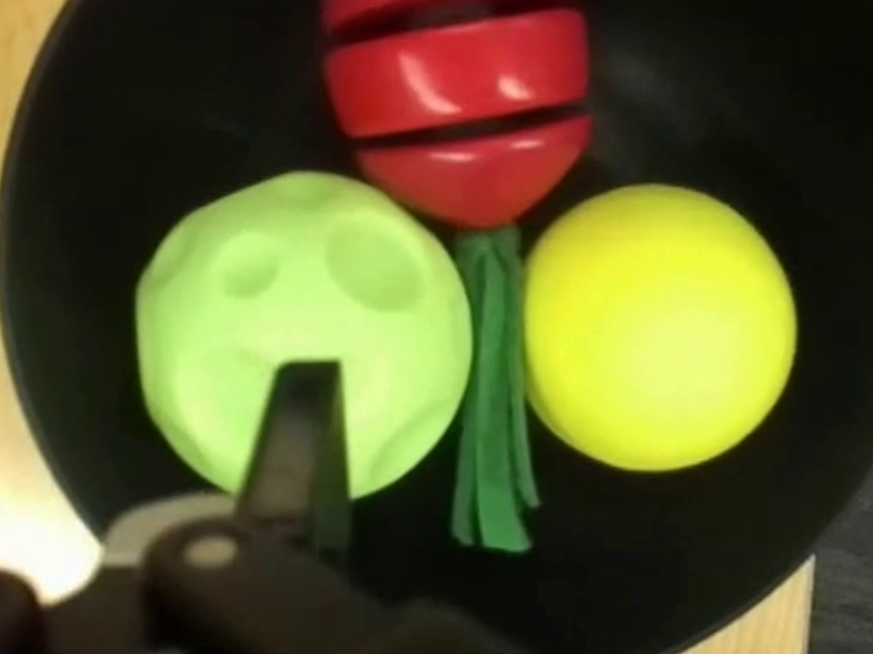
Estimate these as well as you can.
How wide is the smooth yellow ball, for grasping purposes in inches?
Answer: Approximately 2.2in
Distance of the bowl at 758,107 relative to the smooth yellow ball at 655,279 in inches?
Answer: Approximately 2.3in
